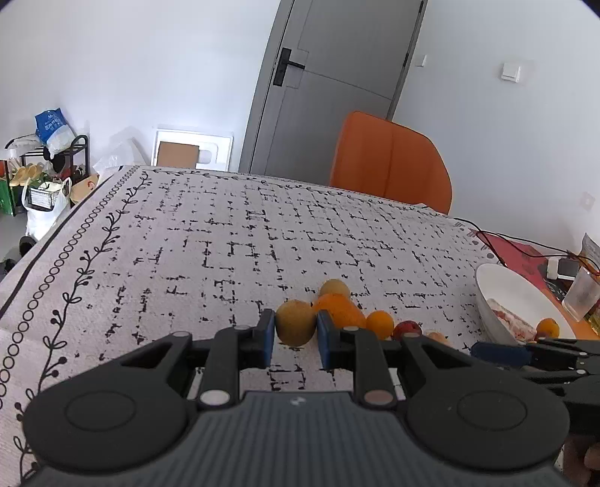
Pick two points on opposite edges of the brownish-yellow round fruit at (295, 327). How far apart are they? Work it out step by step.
Real size ~ 2.4 cm
Edges: (295, 299), (295, 346)
Size in pixels = 346 - 299 = 47 px
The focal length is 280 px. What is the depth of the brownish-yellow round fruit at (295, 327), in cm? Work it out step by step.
Depth = focal length * real size / size in pixels = 280 * 2.4 / 47 = 14.3 cm
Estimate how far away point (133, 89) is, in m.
1.197
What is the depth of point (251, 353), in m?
0.093
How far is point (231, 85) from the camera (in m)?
1.341
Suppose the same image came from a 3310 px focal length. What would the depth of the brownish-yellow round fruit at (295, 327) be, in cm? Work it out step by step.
Depth = focal length * real size / size in pixels = 3310 * 2.4 / 47 = 169.0 cm
